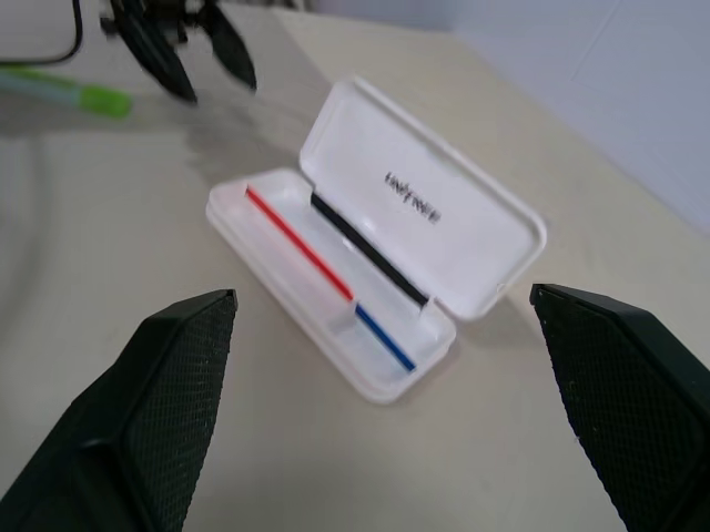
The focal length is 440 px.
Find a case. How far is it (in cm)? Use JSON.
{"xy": [457, 235], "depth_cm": 30.8}
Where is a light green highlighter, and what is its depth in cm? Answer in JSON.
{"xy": [94, 99], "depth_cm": 39.1}
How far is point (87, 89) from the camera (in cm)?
39.6
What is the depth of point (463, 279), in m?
0.31
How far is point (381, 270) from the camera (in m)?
0.34
